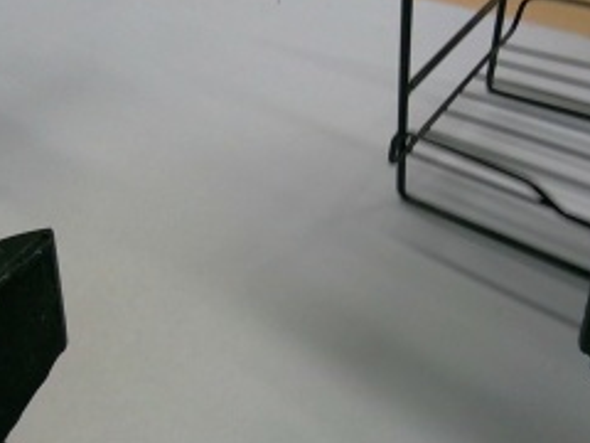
> What's the range from the camera to pixel (170, 267)? (in mm) Digits only.
262
> What is the direct line distance between pixel (170, 267) and the rack @ (492, 99)? (in mm) Digits only.
212
> Does the camera see pixel (399, 242) at a greater distance than the rack @ (492, 99)? (yes/no)
No
